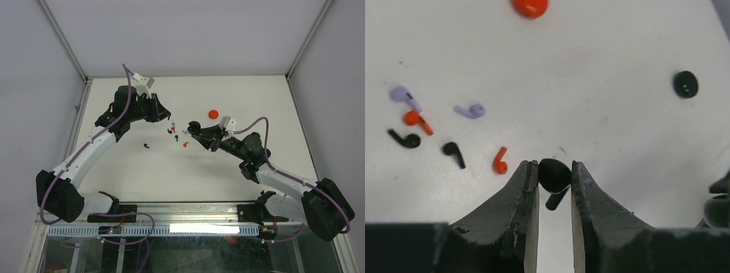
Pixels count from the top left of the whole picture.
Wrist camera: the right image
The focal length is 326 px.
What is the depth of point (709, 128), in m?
0.59
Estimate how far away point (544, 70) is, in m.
0.43
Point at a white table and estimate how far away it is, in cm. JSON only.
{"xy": [621, 26], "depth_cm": 51.9}
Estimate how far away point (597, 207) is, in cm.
9.0
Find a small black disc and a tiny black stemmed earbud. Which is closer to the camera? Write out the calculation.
Small black disc: pixel (686, 83), depth ~ 55.4 cm
Tiny black stemmed earbud: pixel (555, 175), depth ~ 14.3 cm
Comparison: 14.3 < 55.4
Closer: tiny black stemmed earbud
